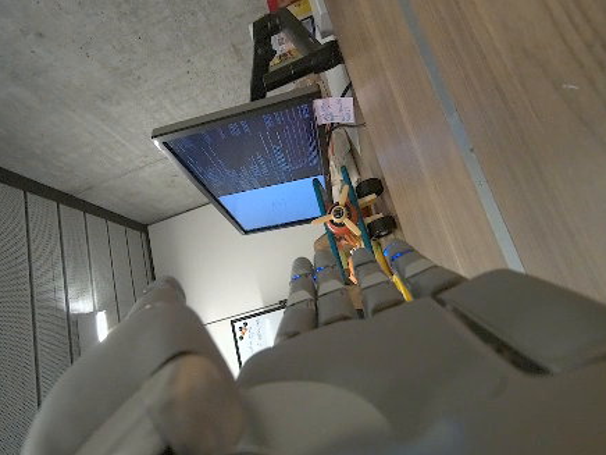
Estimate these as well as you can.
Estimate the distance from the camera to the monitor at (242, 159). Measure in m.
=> 0.744
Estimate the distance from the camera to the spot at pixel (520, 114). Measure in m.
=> 0.200
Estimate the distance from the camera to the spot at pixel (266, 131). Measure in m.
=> 0.678
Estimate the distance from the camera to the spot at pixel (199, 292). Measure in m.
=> 2.428
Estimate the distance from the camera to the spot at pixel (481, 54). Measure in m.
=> 0.220
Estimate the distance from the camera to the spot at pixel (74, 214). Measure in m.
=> 1.826
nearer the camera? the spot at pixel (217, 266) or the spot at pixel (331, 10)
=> spot at pixel (331, 10)
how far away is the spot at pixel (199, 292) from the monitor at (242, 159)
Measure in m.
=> 1.940
